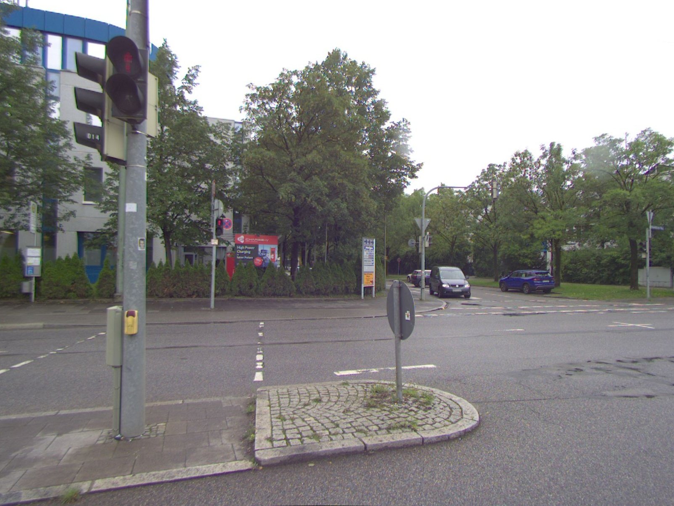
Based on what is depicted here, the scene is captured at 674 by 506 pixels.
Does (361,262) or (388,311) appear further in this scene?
(361,262)

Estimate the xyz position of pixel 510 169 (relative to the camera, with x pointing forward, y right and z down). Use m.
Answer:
(31.68, 13.08, -6.02)

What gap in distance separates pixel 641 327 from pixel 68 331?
47.9 feet

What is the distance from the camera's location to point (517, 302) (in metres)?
19.5

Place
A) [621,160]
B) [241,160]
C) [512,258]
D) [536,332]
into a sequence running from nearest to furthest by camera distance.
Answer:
[536,332] < [241,160] < [621,160] < [512,258]

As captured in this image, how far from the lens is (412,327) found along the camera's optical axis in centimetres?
1082

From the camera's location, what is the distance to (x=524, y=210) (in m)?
35.2

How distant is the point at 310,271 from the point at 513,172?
20095 mm

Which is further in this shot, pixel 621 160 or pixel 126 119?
pixel 621 160

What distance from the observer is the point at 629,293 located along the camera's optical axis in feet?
84.1

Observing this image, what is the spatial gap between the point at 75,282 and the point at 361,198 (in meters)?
12.0

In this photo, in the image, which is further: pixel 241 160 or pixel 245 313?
pixel 241 160

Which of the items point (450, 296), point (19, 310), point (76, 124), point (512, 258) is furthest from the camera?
point (512, 258)

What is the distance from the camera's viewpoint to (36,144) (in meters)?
14.5

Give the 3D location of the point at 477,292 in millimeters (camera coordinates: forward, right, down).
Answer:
(26495, 8895, 2375)

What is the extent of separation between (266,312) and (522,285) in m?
23.1

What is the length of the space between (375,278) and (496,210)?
887 inches

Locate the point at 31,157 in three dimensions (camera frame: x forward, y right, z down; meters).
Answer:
(15.30, -11.46, -3.45)

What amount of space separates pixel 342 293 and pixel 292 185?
5.33m

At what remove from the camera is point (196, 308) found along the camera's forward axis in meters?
14.1

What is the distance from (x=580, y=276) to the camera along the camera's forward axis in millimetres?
42524

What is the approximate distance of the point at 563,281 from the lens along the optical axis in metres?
36.9

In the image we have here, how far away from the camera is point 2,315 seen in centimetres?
1172
